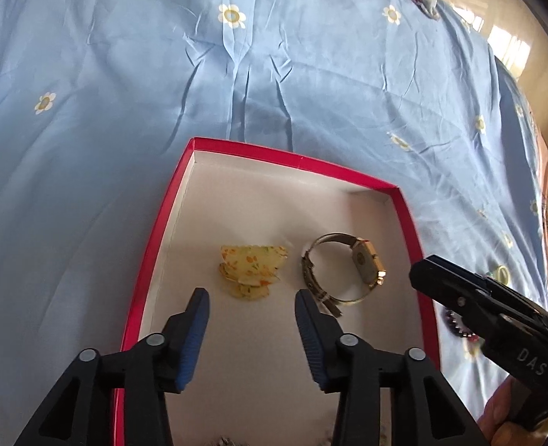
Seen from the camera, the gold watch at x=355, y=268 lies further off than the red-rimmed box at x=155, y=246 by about 2.1 in.
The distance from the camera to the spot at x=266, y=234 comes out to 7.1 in.
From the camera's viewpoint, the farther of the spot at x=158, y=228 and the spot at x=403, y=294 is the spot at x=403, y=294.
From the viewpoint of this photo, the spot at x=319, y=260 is 7.1 in away.
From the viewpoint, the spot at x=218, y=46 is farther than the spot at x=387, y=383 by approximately 8.1 in.
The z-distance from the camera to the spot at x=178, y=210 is 6.7 in.
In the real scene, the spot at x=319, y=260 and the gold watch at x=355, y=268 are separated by 1.3 in, point to point.
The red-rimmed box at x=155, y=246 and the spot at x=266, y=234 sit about 3.2 in from each other.
